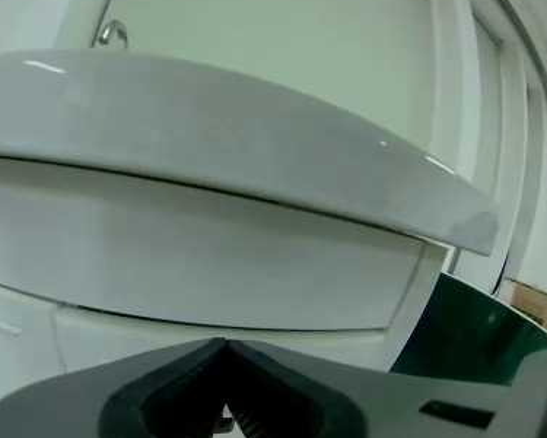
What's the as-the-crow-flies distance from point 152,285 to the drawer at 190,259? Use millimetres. 31 mm.
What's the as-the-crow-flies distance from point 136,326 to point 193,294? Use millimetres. 49 mm.
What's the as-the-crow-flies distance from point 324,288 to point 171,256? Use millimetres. 109 mm.
